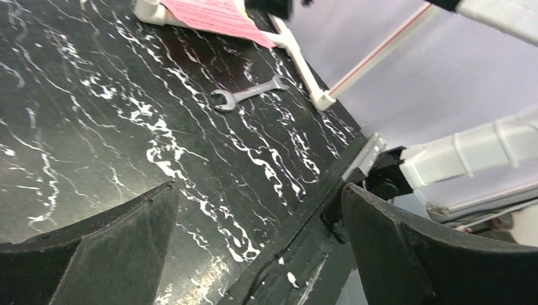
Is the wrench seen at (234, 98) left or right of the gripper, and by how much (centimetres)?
left 5.4 centimeters
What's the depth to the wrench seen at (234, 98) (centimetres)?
approximately 52.1 centimeters
